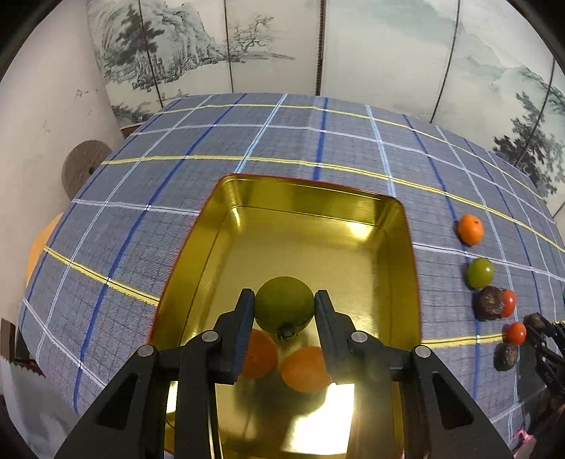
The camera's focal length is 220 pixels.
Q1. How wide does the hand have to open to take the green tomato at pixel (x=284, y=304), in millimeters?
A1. 36 millimeters

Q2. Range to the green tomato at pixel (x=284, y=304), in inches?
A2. 4.3 inches

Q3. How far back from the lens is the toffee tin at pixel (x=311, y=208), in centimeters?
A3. 21.9 centimeters

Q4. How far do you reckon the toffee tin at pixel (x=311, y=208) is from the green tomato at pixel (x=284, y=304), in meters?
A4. 0.130 meters

